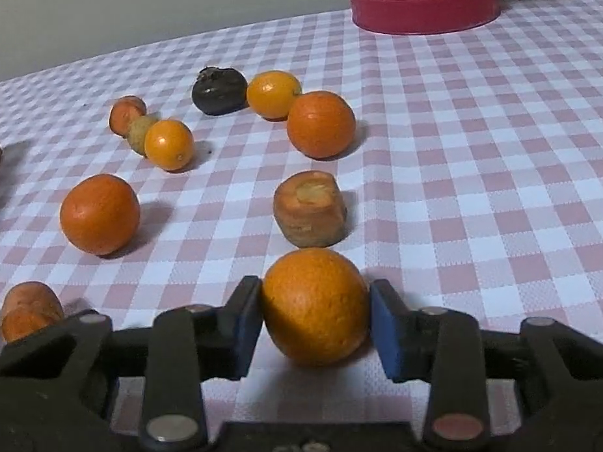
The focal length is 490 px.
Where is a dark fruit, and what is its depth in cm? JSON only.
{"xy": [218, 92], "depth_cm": 33.7}
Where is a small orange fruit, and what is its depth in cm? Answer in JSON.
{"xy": [315, 295], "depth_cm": 12.9}
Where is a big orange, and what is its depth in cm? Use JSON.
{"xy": [99, 210], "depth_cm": 21.5}
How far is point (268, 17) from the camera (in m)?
0.571
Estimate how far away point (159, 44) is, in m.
0.545
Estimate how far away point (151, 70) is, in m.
0.470
